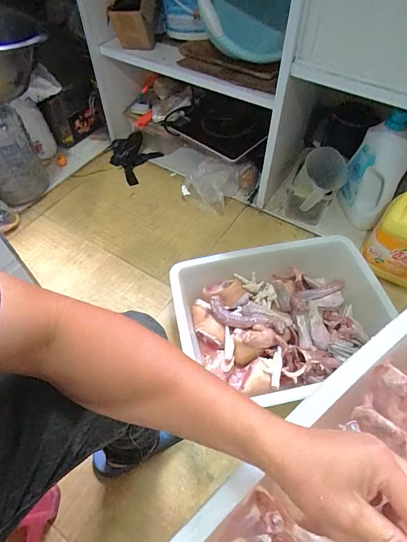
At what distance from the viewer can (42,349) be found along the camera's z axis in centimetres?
29.1

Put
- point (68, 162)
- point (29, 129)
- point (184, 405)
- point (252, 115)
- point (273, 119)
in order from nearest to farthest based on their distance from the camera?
point (184, 405)
point (273, 119)
point (252, 115)
point (29, 129)
point (68, 162)

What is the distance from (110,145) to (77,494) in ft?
3.483

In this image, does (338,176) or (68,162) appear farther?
(68,162)

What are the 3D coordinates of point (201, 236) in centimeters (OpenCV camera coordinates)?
(-0.5, -11.1, 109.1)

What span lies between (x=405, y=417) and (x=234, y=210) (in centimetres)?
81.2

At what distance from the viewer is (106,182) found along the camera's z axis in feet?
4.041

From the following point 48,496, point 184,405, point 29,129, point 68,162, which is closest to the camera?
point 184,405

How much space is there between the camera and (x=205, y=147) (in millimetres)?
1090

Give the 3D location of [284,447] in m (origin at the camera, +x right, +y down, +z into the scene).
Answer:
(0.063, 0.137, 0.261)

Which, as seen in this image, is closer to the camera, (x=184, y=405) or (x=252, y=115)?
(x=184, y=405)

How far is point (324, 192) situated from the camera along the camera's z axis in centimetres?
93.3

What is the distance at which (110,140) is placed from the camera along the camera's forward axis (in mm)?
1226

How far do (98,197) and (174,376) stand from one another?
1049mm

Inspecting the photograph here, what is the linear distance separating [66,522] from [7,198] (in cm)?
91.3

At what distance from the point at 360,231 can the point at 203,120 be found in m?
0.598

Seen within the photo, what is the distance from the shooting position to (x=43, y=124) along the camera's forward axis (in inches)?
42.50

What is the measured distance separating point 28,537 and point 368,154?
3.692 ft

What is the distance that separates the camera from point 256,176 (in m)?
1.070

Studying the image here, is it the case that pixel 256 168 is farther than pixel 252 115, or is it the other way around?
pixel 256 168

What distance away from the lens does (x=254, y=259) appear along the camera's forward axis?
892mm

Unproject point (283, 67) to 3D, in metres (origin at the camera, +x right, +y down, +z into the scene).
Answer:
(0.163, -0.418, 0.687)

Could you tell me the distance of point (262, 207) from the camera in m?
1.111
